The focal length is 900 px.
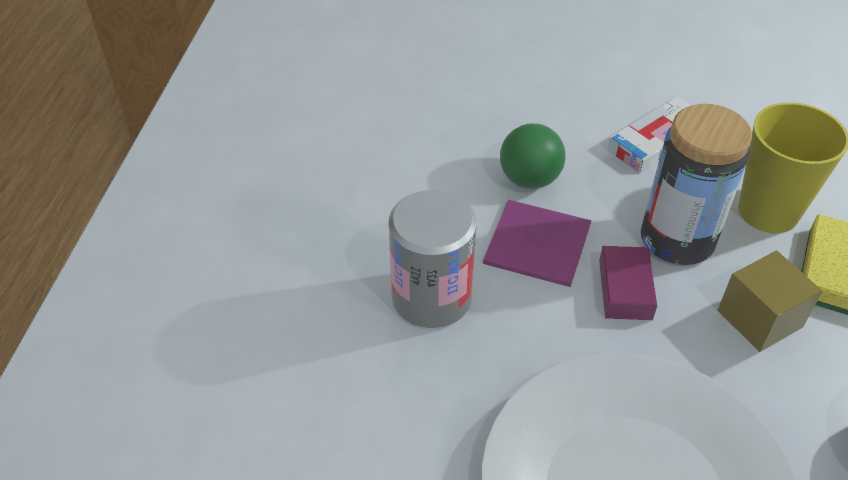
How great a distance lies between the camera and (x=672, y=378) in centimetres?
75.3

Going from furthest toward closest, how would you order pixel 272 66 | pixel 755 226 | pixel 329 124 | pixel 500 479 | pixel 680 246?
pixel 272 66 > pixel 329 124 > pixel 755 226 > pixel 680 246 > pixel 500 479

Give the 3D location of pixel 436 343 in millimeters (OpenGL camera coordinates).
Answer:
(11, -92, -800)

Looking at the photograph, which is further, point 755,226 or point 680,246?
point 755,226

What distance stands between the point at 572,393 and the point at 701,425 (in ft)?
0.351

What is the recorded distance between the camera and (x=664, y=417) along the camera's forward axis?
0.743 meters

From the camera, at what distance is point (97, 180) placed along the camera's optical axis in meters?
2.176

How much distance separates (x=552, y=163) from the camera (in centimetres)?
88.7

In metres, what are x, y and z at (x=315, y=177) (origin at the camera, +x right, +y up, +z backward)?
(-0.114, 0.066, -0.941)

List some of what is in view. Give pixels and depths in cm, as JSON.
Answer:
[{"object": "jar", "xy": [695, 183], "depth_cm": 77.6}, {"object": "block", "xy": [627, 283], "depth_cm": 81.5}]

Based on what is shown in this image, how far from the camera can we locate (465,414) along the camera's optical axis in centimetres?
75.2

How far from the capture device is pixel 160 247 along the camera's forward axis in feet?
2.876

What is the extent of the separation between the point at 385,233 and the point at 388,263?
3.9 cm

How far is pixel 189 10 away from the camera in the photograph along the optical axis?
6.575 feet

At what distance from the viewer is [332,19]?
1131 millimetres

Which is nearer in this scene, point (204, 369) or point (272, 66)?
point (204, 369)

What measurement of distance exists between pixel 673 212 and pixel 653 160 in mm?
147

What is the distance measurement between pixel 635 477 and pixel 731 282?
0.199m
